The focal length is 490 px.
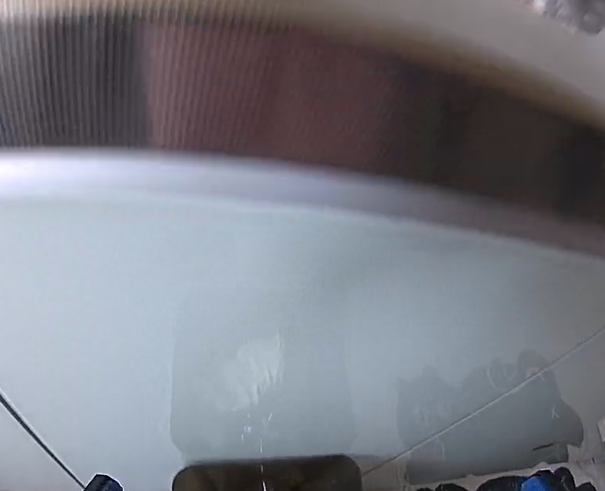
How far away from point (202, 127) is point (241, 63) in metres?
0.017

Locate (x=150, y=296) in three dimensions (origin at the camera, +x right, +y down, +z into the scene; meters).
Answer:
(-0.063, 0.019, 0.192)

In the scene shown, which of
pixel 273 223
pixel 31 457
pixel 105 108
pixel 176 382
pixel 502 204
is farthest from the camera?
pixel 31 457

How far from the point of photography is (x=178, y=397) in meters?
0.294

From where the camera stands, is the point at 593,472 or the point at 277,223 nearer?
the point at 277,223

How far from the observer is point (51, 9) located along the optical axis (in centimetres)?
7.2

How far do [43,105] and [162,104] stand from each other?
24 mm

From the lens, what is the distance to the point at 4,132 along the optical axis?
8.7cm

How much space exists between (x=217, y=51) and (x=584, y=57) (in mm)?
127

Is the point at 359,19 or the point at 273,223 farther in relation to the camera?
the point at 273,223

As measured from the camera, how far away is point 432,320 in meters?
0.233

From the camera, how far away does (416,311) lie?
22.4 cm

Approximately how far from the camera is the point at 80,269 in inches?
6.72

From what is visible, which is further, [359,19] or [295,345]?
[295,345]

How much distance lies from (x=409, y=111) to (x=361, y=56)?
17 millimetres

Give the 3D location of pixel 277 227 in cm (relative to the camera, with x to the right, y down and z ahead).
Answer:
(-0.8, -0.6, 16.4)

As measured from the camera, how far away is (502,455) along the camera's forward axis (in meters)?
0.689

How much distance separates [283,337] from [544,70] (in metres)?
0.172

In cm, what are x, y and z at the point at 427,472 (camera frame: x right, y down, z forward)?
(20.5, 36.5, 70.9)

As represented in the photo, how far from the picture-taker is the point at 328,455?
1.558ft

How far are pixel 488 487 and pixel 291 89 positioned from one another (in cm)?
100.9

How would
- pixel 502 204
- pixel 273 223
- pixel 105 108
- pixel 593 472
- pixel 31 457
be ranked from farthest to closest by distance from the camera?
pixel 593 472, pixel 31 457, pixel 273 223, pixel 502 204, pixel 105 108

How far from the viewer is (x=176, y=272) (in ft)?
0.590
